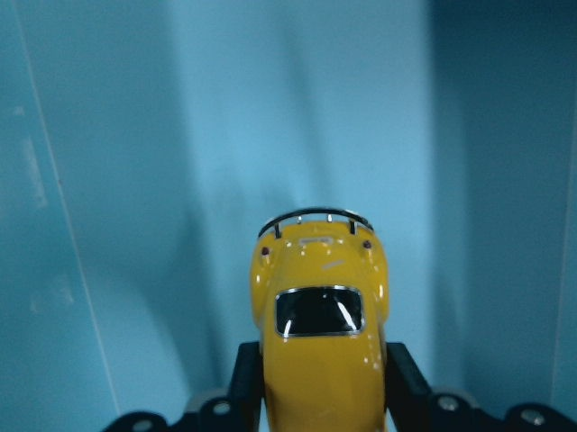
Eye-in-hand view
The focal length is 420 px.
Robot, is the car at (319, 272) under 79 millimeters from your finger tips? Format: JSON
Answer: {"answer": true}
